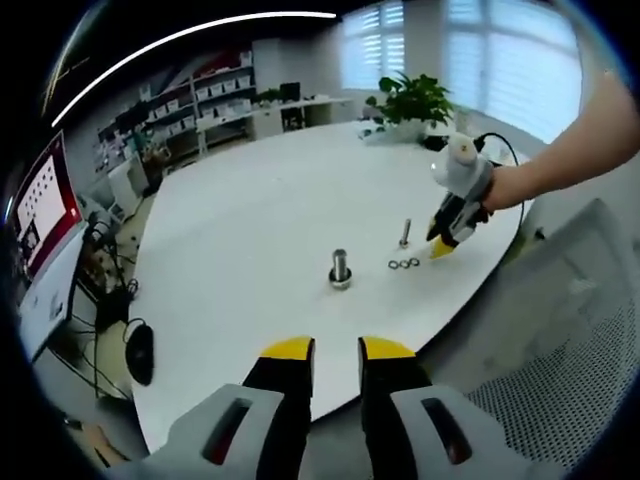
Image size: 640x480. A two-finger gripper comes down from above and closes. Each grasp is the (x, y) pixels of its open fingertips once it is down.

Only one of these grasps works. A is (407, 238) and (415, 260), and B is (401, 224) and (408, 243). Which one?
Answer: B

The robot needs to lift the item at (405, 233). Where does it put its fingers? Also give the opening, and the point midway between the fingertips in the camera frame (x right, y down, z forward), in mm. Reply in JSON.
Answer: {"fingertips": [[395, 228], [416, 239]], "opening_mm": 46, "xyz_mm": [133, -18, 370]}

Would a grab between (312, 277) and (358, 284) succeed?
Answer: No

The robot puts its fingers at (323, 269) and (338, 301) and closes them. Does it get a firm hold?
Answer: No

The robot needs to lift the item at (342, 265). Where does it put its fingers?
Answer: [[326, 269], [353, 268]]

